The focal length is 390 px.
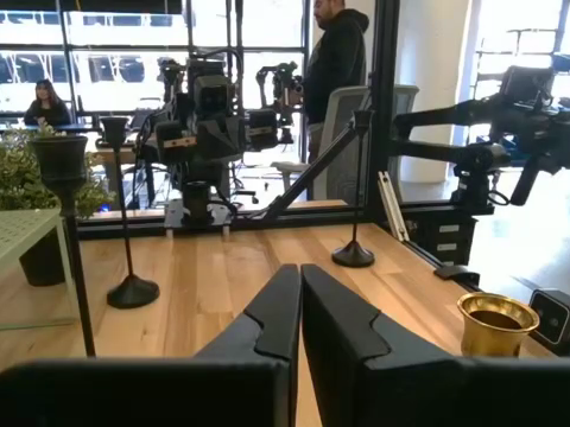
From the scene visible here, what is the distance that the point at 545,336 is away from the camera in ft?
1.398

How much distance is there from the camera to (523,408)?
0.037 meters

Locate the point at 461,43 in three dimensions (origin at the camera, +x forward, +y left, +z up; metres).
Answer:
(3.824, -1.710, 1.658)

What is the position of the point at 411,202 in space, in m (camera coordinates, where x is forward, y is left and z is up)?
(0.946, -0.304, 0.027)

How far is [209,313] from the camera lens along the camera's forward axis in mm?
490

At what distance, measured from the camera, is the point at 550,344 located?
418 millimetres

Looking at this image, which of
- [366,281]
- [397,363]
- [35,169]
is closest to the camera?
[397,363]

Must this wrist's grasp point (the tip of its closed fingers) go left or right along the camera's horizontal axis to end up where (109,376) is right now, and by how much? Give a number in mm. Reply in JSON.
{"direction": "left", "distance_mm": 21}

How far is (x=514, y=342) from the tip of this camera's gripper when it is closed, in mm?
131

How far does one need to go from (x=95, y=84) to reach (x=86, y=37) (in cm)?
41.2

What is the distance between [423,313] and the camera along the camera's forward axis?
0.499 meters

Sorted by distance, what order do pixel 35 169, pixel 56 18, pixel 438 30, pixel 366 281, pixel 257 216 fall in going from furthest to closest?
pixel 438 30 > pixel 56 18 > pixel 257 216 > pixel 366 281 > pixel 35 169

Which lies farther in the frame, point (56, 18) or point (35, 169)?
point (56, 18)

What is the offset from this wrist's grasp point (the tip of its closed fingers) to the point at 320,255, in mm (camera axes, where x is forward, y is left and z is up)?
(567, -55, -54)

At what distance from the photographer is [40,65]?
132.51 inches

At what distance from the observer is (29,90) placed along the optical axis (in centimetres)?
339.1

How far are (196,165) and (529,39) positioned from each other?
4.607 meters

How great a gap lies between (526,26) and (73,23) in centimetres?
439.8

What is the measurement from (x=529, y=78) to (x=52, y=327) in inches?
33.71

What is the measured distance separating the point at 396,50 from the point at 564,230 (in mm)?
3518

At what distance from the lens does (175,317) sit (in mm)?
479

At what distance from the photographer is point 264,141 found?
644 millimetres

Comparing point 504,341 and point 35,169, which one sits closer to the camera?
point 504,341

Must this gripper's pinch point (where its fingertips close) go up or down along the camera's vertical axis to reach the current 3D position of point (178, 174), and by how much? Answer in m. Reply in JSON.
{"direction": "up", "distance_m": 0.092}

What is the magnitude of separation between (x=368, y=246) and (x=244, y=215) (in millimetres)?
269

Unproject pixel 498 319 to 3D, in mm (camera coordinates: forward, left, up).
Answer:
(197, -107, -54)

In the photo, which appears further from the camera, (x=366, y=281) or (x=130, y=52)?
(x=130, y=52)
